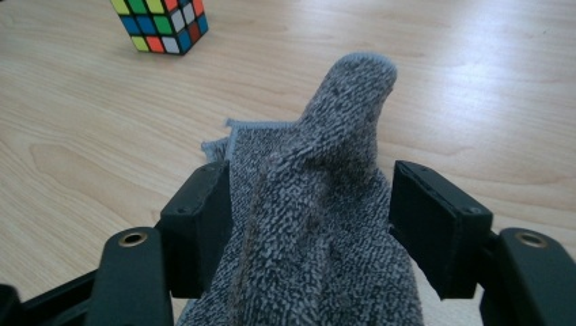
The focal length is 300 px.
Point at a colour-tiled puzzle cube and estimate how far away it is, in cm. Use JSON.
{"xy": [165, 23], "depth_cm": 25.9}
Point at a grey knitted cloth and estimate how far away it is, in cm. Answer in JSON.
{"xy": [314, 269], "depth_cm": 11.0}
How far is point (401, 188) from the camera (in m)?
0.092
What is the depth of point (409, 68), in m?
0.244
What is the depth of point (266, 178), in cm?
10.2
